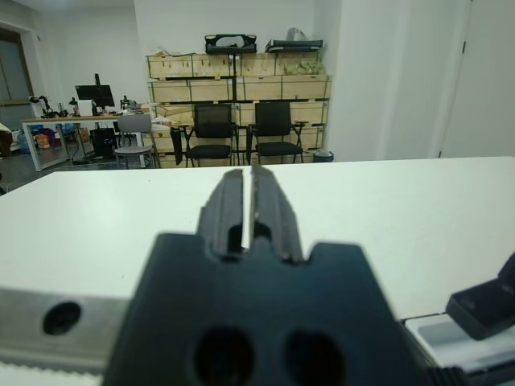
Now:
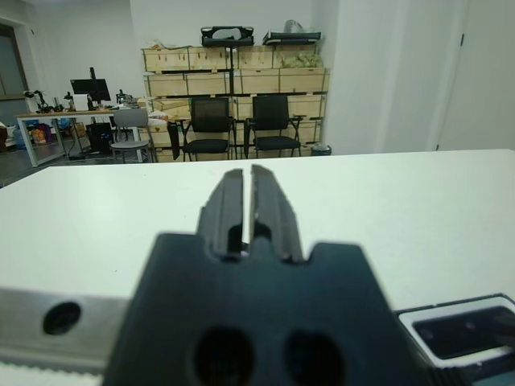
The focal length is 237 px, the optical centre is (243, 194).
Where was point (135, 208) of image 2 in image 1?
[140, 214]
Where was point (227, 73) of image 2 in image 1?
[230, 80]
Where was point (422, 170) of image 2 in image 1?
[426, 177]
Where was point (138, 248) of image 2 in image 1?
[143, 254]
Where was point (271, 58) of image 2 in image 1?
[273, 65]
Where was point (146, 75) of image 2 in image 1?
[150, 82]
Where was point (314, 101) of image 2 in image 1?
[316, 108]
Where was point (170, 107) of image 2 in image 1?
[173, 113]
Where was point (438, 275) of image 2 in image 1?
[445, 284]
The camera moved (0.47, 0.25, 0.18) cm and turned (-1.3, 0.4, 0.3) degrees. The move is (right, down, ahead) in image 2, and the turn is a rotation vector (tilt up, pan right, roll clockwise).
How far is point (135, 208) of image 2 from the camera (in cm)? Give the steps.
In image 1: (140, 214)
Lens distortion: small
Without the rotation = (140, 214) rotated by (1.3, -0.4, -0.3) degrees = (138, 209)
Parallax in x = 138 − 135 = 3 px, too small to triangulate
Depth ≈ 42.8 cm
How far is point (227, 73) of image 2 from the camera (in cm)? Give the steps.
In image 1: (230, 80)
Lens distortion: small
Without the rotation = (230, 80) rotated by (1.3, -0.4, -0.3) degrees = (228, 73)
Parallax in x = 228 − 227 = 1 px, too small to triangulate
Depth ≈ 240.8 cm
